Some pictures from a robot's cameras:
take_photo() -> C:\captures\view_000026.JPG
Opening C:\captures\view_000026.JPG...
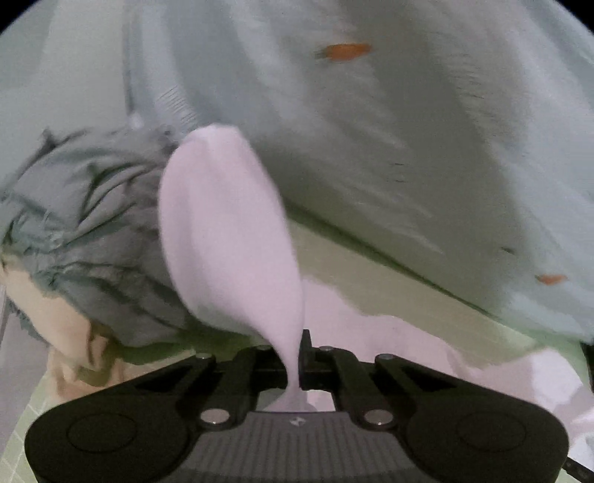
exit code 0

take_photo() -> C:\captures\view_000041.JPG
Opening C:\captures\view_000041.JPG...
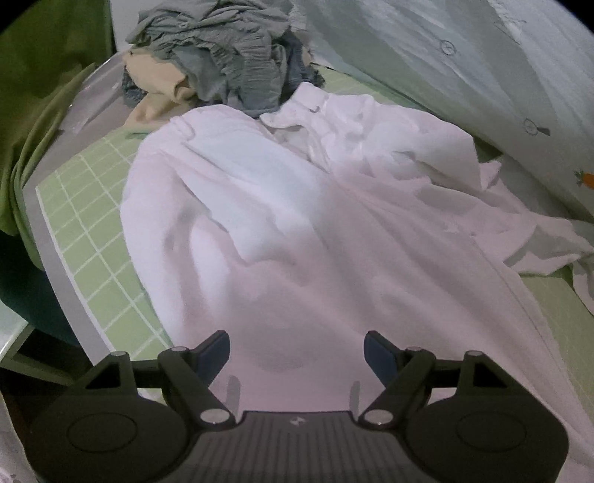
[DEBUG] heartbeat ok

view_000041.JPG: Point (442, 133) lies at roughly 0.29 m from the camera.
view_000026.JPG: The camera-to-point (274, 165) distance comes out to 0.45 m.
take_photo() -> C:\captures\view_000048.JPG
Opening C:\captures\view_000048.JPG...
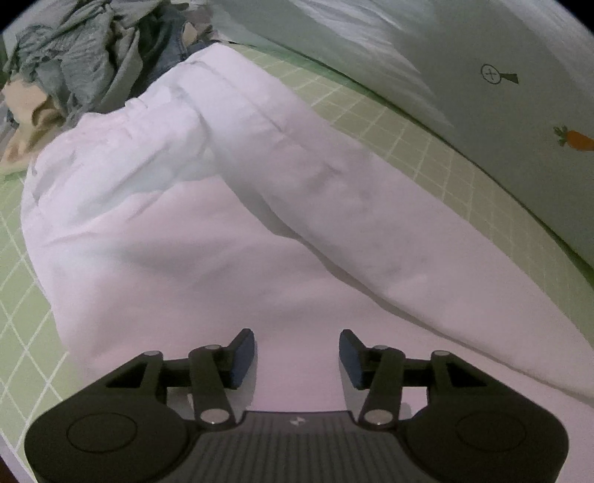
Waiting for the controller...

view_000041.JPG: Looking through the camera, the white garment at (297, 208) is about 0.26 m away.
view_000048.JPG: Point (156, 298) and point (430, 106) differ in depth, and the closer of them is point (156, 298).
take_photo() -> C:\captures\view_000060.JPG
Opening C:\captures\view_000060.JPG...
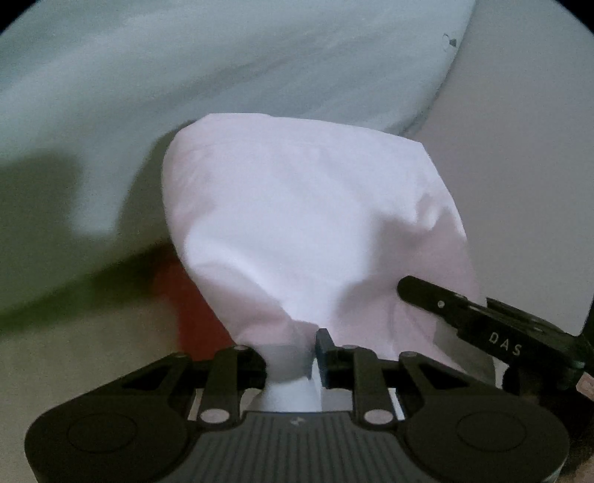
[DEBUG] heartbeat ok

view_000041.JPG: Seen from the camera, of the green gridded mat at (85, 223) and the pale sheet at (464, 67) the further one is the pale sheet.
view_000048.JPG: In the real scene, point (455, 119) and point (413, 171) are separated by 0.14 m, point to point.
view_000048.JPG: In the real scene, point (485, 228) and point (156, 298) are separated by 0.33 m, point to point.
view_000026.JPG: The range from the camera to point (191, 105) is 0.42 m.
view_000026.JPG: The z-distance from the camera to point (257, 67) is 0.33 m.
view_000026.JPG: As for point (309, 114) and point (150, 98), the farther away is point (150, 98).
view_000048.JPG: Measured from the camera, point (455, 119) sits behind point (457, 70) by 0.06 m.
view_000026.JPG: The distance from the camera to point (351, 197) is 0.43 m.
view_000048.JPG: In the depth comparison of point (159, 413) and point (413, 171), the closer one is point (159, 413).
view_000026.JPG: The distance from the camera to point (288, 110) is 0.36 m.
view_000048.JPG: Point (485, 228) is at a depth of 0.27 m.
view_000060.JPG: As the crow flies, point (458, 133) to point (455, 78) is 0.09 m.
